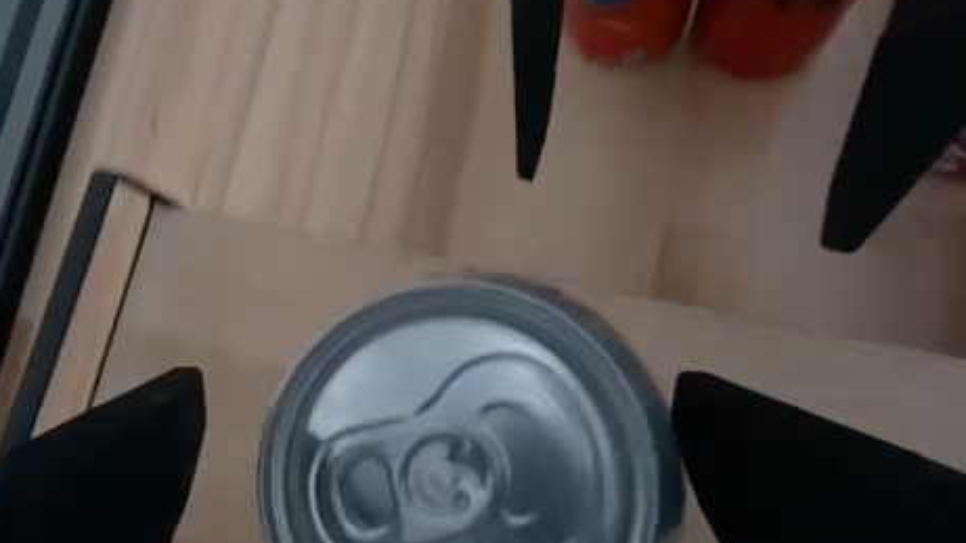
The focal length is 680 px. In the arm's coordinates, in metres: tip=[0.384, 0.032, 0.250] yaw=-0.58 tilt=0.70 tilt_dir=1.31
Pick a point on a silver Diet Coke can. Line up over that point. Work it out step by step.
Silver Diet Coke can: at (468, 470)
Where the gripper would land: (446, 404)
Error right in the image ≈ 0.005 m
Error up in the image ≈ -0.011 m
Image right, in the arm's axes = (cos(yaw), sin(yaw)) = (cos(-0.58), sin(-0.58)) = (0.836, -0.548)
Image up, in the arm's axes = (-sin(yaw), cos(yaw)) = (0.548, 0.836)
Move = error right × image right + error up × image up = 0.005 × (0.836, -0.548) + (-0.011) × (0.548, 0.836) = (-0.002, -0.012) m
Target = tip + move = (0.384, 0.032) + (-0.002, -0.012) = (0.382, 0.020) m
Distance to move = √((-0.002)² + (-0.012)²) = 0.012 m
Lined up to begin with (within 0.02 m)? 0.012 < 0.02, so yes
